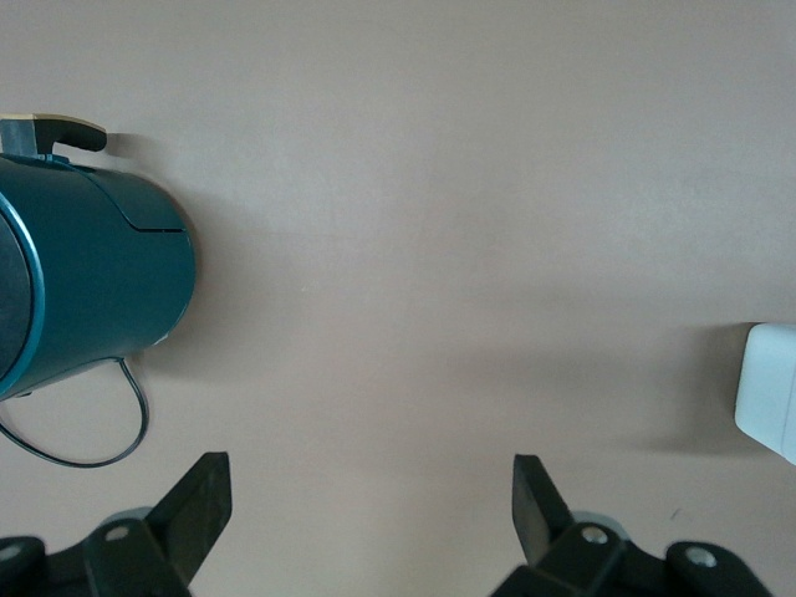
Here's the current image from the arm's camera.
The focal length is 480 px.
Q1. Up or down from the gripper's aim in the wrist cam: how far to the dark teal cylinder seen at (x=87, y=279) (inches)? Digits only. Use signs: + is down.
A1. -2.4

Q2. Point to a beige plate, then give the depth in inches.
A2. Not in this picture.

